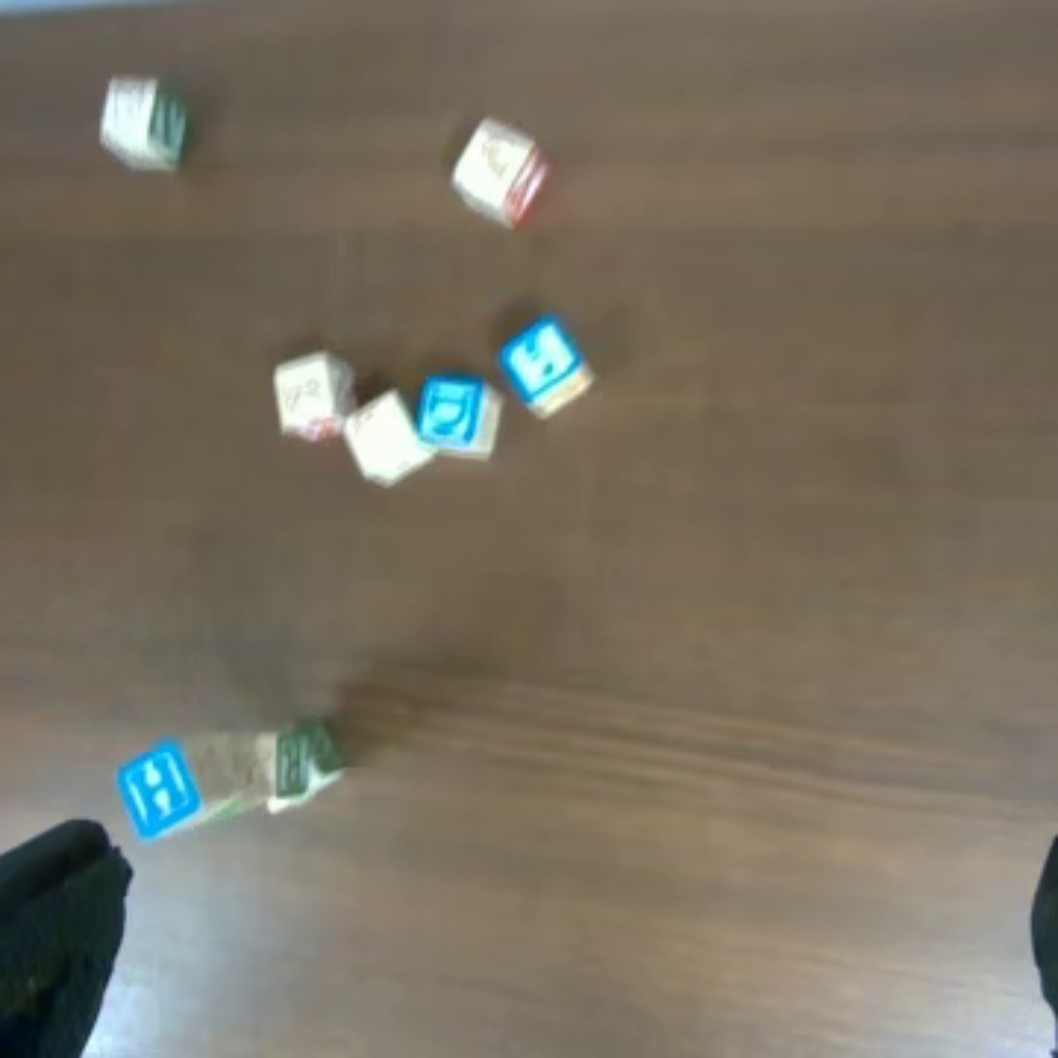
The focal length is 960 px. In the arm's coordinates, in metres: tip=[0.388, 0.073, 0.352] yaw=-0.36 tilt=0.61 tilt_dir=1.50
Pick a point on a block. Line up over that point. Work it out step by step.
Block: pixel (501, 171)
Spot straight below the gripper: (729, 714)
Offset right in the image ≈ -0.104 m
Offset up in the image ≈ 0.262 m
Image right, in the arm's axes = (cos(yaw), sin(yaw)) = (cos(-0.36), sin(-0.36)) = (0.936, -0.352)
Image up, in the arm's axes = (-sin(yaw), cos(yaw)) = (0.352, 0.936)
Move = offset right · image right + offset up · image up = -0.104 · (0.936, -0.352) + 0.262 · (0.352, 0.936) = (-0.005, 0.282) m
Target = tip + move = (0.388, 0.073) + (-0.005, 0.282) = (0.383, 0.355) m
Distance to move = √((-0.005)² + 0.282²) = 0.282 m
Lined up before the move (within 0.02 m)? 0.282 ≥ 0.02, so no
